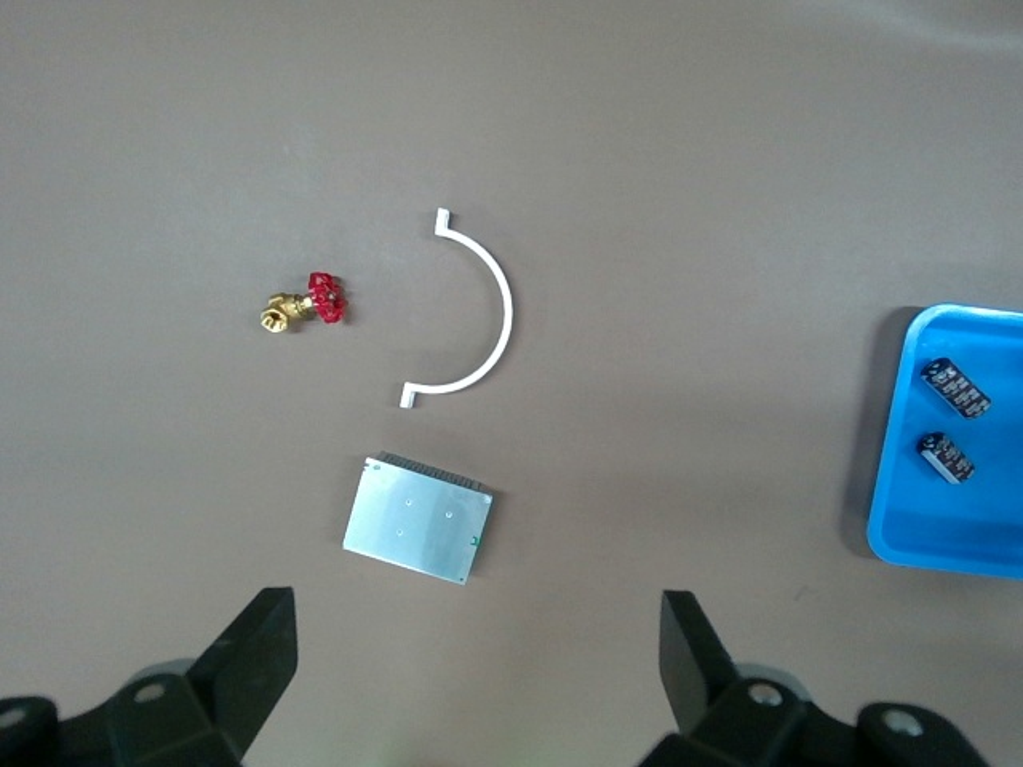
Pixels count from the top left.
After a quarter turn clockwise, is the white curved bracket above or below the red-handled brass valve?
below

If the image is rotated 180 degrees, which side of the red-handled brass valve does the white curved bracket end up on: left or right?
left

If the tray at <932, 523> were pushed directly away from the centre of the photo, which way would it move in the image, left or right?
right

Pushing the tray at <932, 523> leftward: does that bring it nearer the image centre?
yes

